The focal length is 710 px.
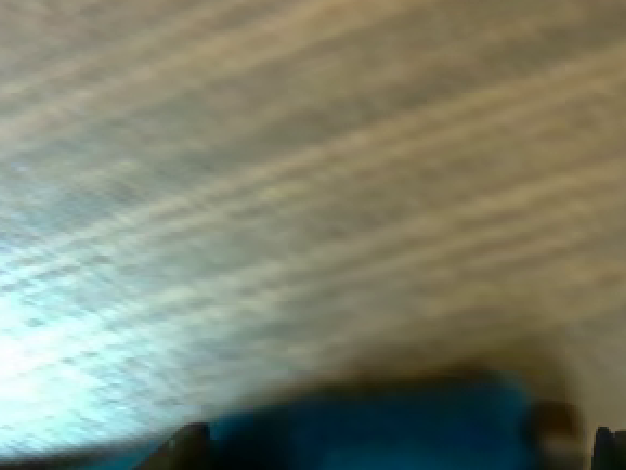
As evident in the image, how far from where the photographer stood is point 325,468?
11.0cm

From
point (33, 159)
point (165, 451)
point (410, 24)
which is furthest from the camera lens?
point (33, 159)

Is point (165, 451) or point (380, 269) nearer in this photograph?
point (165, 451)

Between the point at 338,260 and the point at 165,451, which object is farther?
the point at 338,260

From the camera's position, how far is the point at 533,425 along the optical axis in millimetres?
104

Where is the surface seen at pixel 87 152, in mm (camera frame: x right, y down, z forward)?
(-37, -14, 126)

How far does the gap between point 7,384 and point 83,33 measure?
0.202 feet

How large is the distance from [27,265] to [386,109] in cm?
6.8

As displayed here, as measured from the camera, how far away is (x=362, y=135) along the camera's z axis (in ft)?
0.365

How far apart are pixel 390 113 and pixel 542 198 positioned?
27 millimetres

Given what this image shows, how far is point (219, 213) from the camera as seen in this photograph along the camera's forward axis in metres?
0.119

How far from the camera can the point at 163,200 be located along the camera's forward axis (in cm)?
12.2

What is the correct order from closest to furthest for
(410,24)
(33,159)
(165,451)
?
(165,451) → (410,24) → (33,159)

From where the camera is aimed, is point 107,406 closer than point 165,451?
No

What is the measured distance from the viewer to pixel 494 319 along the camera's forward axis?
0.106 meters

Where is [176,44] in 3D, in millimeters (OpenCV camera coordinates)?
(-22, -32, 120)

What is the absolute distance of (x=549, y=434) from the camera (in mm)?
104

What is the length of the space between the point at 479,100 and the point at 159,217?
56 mm

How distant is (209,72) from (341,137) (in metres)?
0.025

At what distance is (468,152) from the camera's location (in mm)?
106

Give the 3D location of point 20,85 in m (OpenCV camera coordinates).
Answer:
(-0.050, -0.026, 0.129)

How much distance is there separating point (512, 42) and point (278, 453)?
0.074 metres

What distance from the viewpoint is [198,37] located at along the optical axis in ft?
0.391
